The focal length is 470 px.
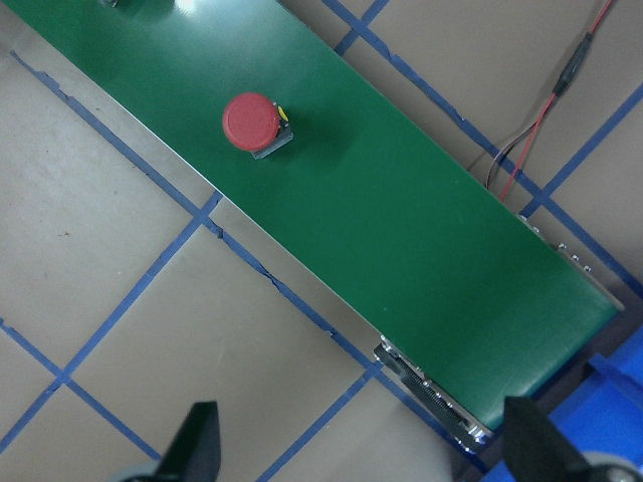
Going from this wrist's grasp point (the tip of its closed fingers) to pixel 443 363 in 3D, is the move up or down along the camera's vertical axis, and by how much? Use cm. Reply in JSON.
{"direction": "down", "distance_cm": 4.8}

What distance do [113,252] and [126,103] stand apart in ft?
0.550

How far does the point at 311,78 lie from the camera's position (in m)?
0.381

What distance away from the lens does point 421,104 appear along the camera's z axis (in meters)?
0.442

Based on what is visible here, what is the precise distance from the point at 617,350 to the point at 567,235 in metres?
0.125

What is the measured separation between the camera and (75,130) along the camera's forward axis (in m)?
0.472

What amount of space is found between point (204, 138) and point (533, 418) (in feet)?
1.104

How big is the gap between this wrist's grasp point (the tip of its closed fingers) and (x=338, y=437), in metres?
0.372

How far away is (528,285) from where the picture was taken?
392 mm

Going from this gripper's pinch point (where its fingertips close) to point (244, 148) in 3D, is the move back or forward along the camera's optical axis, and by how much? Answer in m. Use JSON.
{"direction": "forward", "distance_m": 0.171}

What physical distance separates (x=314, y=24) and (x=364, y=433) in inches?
16.35

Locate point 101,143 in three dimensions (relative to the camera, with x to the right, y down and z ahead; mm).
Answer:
(-224, -99, 472)

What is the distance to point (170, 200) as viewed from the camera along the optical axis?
1.560 ft

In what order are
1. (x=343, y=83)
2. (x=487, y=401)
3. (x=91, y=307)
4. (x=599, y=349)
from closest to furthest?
(x=343, y=83) → (x=487, y=401) → (x=599, y=349) → (x=91, y=307)

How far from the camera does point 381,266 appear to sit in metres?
0.397

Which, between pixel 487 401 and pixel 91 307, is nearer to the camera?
pixel 487 401

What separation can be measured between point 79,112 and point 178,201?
0.433ft

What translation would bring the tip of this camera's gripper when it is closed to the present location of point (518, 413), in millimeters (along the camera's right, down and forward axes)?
(44, -8, -27)

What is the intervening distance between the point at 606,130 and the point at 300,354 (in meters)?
0.368

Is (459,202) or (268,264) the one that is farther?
(268,264)

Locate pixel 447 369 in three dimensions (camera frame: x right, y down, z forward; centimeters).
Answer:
(10.8, 11.1, 40.6)

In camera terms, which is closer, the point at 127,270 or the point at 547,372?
the point at 547,372

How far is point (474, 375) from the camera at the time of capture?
405 mm

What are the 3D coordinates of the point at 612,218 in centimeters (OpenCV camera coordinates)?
(27.6, -2.2, 44.5)

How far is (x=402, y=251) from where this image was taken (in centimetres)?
39.5

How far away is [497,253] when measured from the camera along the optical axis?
0.390 meters

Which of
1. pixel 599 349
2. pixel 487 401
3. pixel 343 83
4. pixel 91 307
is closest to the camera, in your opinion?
pixel 343 83
